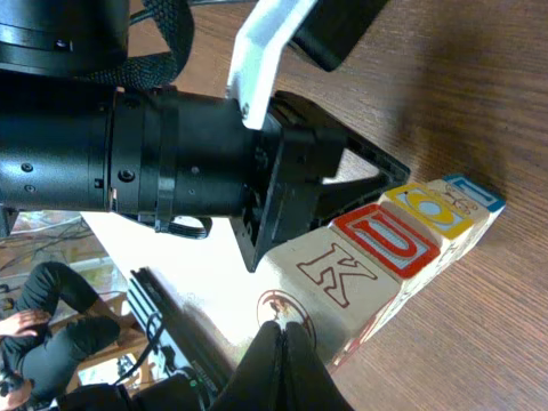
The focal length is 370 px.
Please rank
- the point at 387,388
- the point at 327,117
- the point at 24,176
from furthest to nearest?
the point at 387,388 → the point at 327,117 → the point at 24,176

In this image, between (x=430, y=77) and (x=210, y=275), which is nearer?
(x=430, y=77)

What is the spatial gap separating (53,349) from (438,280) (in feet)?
5.03

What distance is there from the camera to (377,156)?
198mm

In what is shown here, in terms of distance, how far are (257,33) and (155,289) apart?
0.43 meters

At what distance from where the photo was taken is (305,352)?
0.07 m

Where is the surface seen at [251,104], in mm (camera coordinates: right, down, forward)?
(-9, -40, 148)

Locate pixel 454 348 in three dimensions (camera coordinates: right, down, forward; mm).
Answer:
(108, 86, 218)

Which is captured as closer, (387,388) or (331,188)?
(331,188)

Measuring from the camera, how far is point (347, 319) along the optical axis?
9.4cm

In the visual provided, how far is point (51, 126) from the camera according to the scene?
0.14m

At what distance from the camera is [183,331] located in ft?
1.47

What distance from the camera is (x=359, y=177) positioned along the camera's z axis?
0.25 metres

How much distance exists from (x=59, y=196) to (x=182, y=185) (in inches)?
1.81

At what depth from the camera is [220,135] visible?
15.6cm

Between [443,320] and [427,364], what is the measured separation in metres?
0.03

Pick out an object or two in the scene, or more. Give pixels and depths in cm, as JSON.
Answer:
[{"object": "red-bordered block", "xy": [389, 239], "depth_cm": 13.0}, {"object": "yellow-bordered block", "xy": [432, 210], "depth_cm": 15.6}]

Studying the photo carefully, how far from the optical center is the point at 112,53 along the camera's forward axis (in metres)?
0.13
